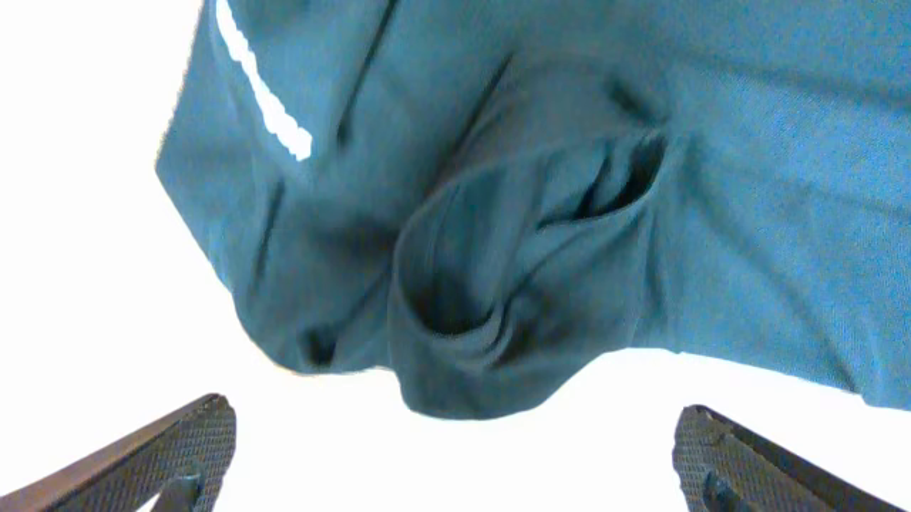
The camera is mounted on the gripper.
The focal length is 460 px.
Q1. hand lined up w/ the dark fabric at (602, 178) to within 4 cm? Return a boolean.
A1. false

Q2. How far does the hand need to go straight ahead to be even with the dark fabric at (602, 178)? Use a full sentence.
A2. The approach-axis offset between the TCP and the dark fabric at (602, 178) is 4.4 in.

